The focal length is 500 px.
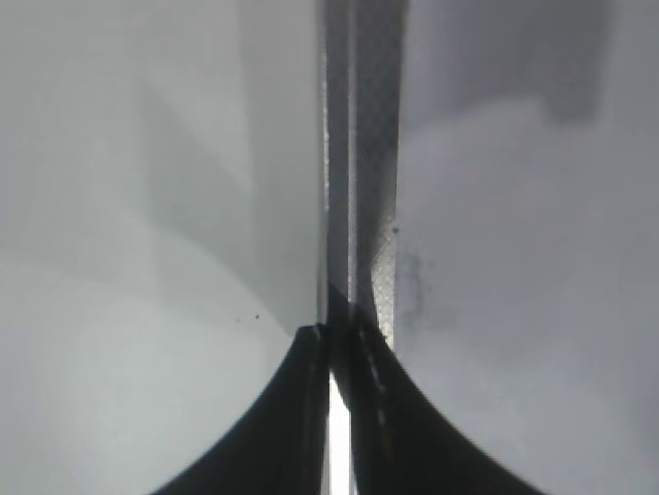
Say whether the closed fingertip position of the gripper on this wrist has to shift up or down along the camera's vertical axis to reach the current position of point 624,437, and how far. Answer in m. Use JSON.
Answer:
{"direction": "down", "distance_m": 0.023}

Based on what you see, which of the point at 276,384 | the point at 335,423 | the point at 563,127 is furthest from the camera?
the point at 335,423

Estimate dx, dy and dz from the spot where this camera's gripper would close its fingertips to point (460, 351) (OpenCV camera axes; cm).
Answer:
(3.1, -0.5, 0.9)

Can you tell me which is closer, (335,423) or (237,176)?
(237,176)

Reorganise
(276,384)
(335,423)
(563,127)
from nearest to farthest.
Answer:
(276,384) → (563,127) → (335,423)

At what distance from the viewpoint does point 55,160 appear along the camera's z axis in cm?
11.0

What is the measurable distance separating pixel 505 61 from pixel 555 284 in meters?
0.06

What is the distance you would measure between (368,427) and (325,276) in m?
0.05

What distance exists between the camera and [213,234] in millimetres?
118

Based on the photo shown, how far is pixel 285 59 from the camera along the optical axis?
10.6 centimetres

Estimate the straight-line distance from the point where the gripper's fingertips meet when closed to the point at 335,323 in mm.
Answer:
13

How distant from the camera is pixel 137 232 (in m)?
0.12

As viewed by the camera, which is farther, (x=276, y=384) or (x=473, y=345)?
(x=473, y=345)

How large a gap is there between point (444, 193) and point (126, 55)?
0.241ft

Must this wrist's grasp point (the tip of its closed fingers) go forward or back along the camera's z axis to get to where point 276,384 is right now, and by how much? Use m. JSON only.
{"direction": "back", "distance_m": 0.030}

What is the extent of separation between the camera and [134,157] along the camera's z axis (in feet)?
0.36

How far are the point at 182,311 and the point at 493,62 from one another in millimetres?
91

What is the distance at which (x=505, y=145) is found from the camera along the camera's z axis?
0.370 feet

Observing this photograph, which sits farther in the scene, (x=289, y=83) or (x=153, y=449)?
(x=153, y=449)

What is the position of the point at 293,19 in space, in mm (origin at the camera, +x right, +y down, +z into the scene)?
(-7, -43, 103)

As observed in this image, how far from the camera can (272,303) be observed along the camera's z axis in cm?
12.5

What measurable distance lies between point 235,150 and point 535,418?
106 millimetres

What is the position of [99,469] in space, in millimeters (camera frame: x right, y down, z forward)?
(-63, 65, 139)

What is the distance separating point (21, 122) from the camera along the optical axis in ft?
0.35

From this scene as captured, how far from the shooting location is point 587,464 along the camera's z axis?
146 millimetres

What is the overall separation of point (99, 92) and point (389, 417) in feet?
0.28

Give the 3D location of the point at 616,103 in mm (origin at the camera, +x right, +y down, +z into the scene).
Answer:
(63, -28, 113)
